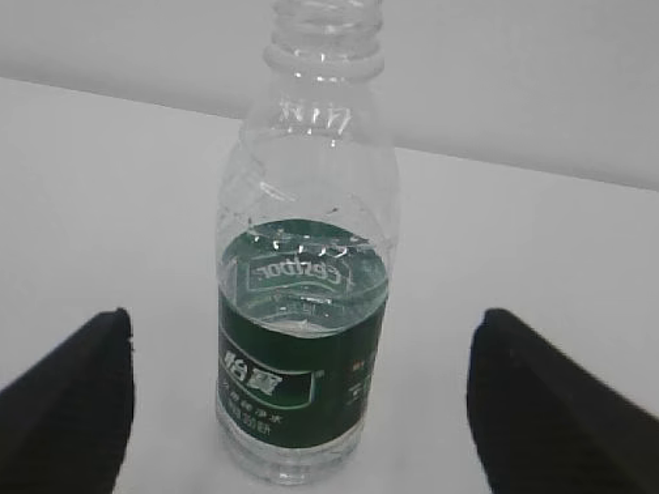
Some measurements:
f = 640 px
Comparing point 398,374 and point 566,486, the more distant object is point 398,374.
From where the picture was taken, point 123,4 is about 45.5 cm away.
For point 534,30 versus point 326,344, closer to the camera is point 326,344.
The distance from the camera to point 80,258 is 33.3 cm.
